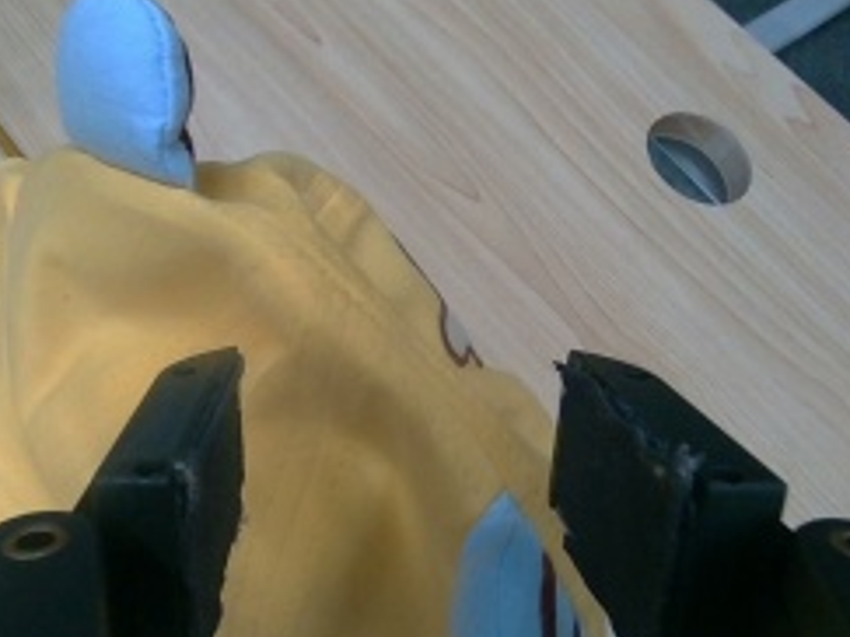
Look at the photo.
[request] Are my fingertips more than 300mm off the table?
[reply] no
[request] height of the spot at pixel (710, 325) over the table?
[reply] 0mm
